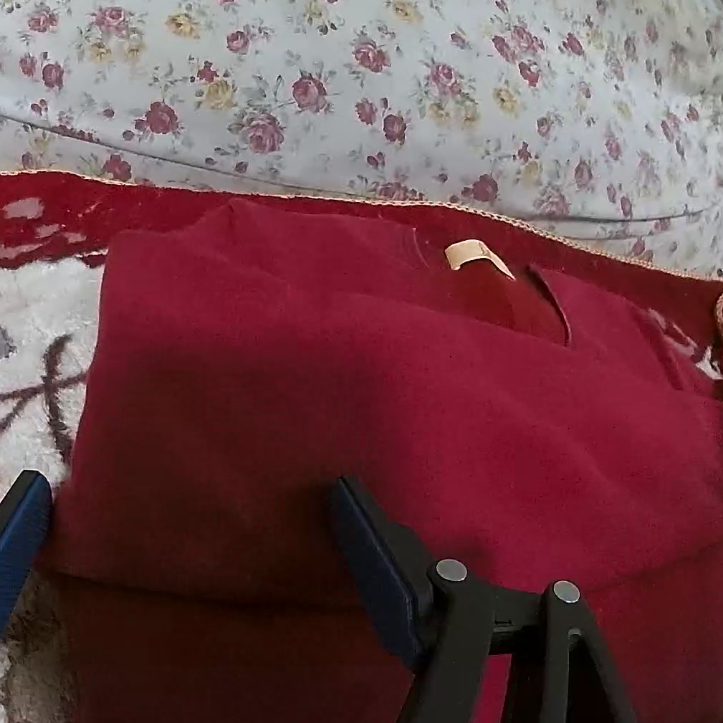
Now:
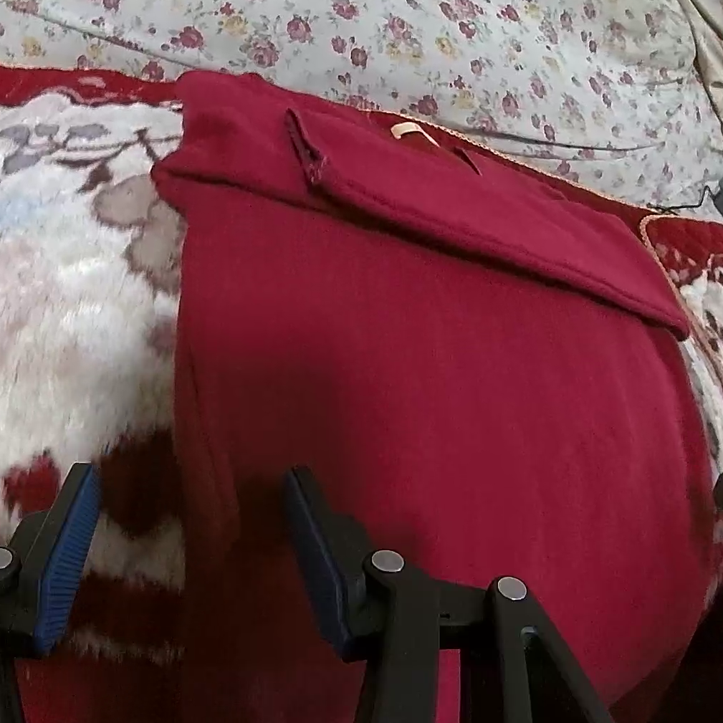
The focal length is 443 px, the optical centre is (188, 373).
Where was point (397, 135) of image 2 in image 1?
[454, 264]
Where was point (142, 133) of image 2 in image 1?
[56, 354]
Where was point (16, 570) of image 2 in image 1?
on the gripper
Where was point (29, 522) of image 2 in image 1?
on the gripper
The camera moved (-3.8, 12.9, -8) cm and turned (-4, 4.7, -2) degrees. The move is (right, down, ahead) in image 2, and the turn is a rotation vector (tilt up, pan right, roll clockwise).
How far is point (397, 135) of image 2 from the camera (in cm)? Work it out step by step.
Same point in image 1: (454, 264)
Lens distortion: too large to triangulate
Estimated depth ≈ 30.2 cm
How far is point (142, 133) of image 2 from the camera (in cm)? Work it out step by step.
Same point in image 1: (56, 354)
Lens distortion: too large to triangulate
Estimated depth ≈ 24.7 cm
